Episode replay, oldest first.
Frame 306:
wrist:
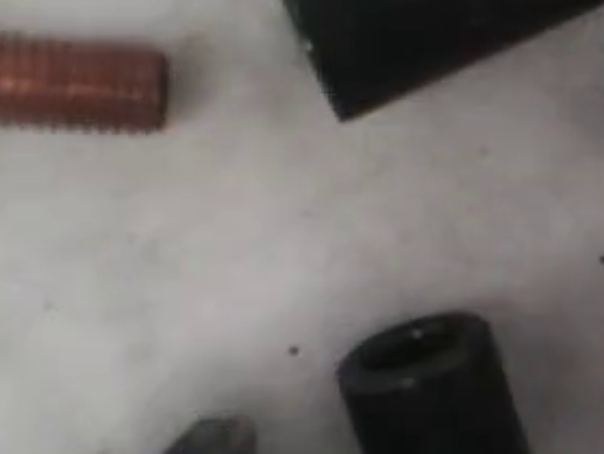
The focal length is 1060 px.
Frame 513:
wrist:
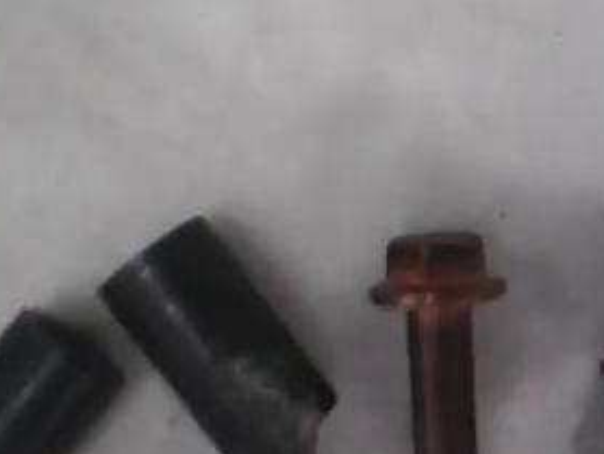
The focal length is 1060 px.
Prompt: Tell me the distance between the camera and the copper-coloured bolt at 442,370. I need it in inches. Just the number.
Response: 6.2

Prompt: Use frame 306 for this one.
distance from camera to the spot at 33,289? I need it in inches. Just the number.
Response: 4.8

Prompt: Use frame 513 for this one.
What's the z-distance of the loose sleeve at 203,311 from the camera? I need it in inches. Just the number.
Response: 6.0

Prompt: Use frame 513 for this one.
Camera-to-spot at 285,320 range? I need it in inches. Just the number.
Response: 6.6

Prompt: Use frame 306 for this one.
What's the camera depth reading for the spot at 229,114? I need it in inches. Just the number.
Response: 4.7

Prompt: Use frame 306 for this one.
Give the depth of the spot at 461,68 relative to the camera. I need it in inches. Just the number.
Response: 4.3

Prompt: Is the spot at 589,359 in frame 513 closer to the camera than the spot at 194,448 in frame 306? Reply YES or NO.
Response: NO

